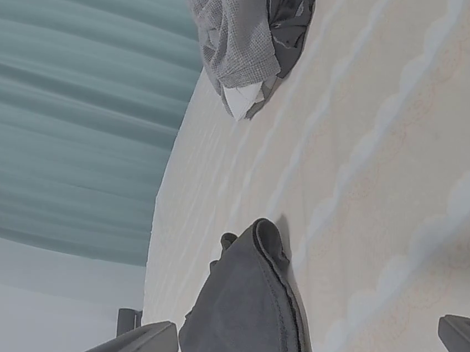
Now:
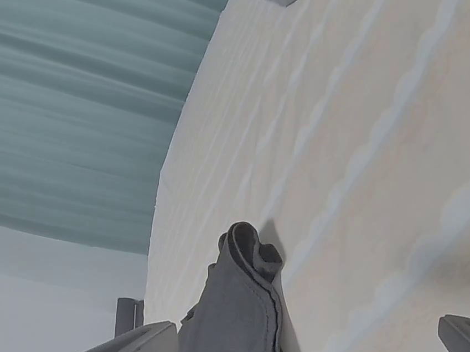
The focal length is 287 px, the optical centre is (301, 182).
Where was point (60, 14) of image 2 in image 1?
[57, 47]
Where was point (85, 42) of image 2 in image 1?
[82, 73]
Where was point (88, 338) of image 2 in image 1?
[90, 346]
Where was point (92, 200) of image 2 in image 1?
[93, 216]
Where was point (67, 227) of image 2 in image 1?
[70, 241]
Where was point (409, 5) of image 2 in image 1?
[289, 215]
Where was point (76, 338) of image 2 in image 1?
[78, 345]
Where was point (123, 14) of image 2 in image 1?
[117, 47]
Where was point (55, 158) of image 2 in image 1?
[57, 178]
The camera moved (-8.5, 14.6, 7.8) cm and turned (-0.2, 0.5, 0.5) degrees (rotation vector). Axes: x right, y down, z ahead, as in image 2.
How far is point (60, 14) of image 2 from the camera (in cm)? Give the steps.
Match in image 1: (57, 47)
Lens distortion: too large to triangulate
Depth: about 106.7 cm
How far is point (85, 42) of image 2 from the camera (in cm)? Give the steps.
Match in image 1: (82, 73)
Lens distortion: too large to triangulate
Depth: about 121.4 cm
